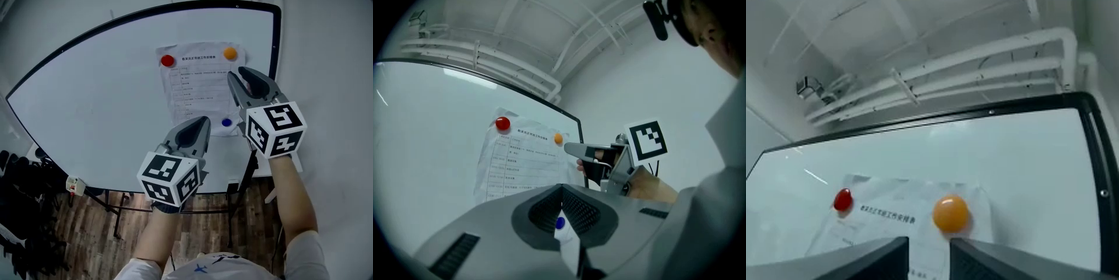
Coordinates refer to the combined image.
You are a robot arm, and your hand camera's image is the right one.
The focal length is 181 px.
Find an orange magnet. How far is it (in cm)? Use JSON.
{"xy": [950, 215], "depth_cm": 13.5}
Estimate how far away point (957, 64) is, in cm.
141.0
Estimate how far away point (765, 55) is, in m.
2.053
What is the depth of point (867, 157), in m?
0.251
